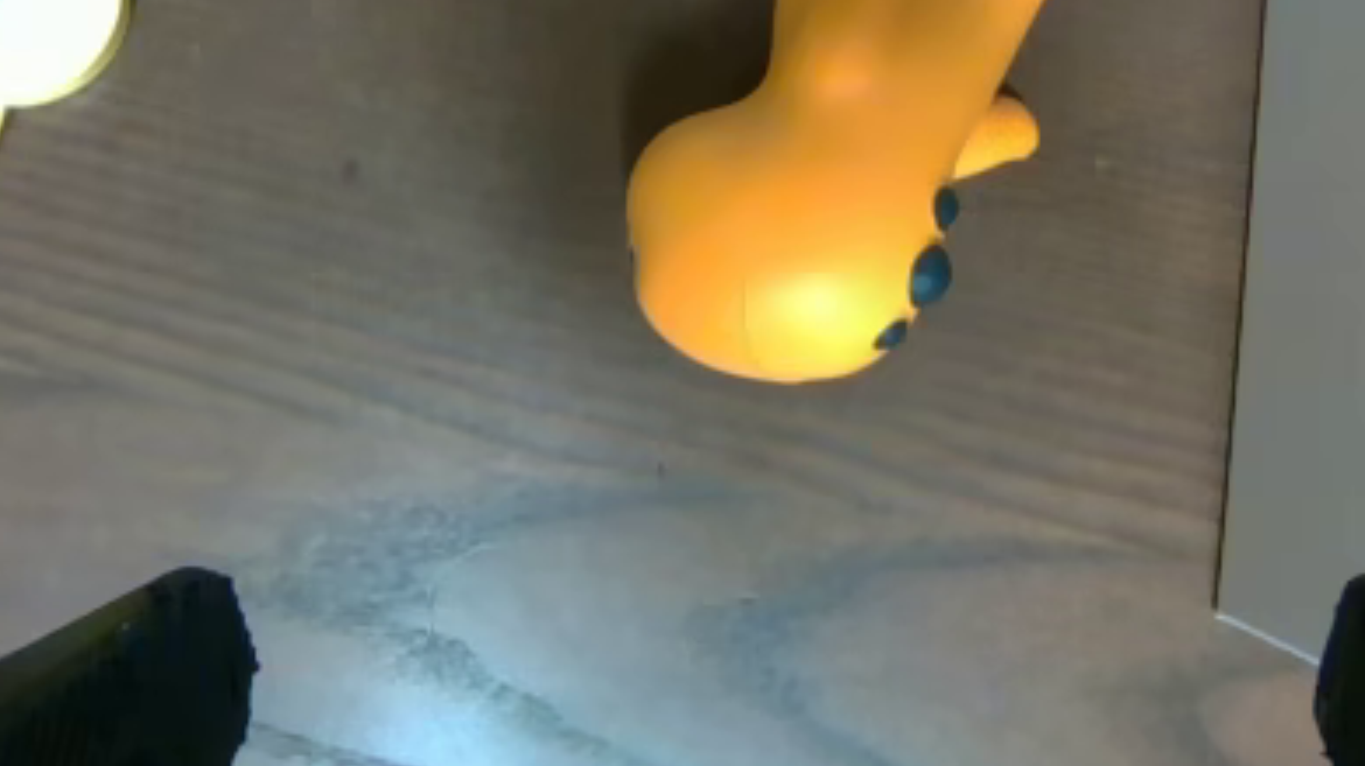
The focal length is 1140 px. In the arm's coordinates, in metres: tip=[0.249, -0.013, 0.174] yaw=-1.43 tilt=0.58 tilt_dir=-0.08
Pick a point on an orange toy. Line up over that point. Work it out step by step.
Orange toy: pixel (785, 194)
Where the gripper would land: (655, 453)
Offset right in the picture ≈ 0.022 m
Offset up in the picture ≈ 0.055 m
Picture right, in the arm's axes = (cos(yaw), sin(yaw)) = (cos(-1.43), sin(-1.43)) = (0.140, -0.990)
Picture up, in the arm's axes = (-sin(yaw), cos(yaw)) = (0.990, 0.140)
Move = offset right × picture right + offset up × picture up = 0.022 × (0.140, -0.990) + 0.055 × (0.990, 0.140) = (0.058, -0.014) m
New position = tip + move = (0.249, -0.013) + (0.058, -0.014) = (0.307, -0.027) m
Length of the move = √(0.058² + (-0.014)²) = 0.060 m
Lined up to begin with (within 0.02 m)? 0.060 ≥ 0.02, so no
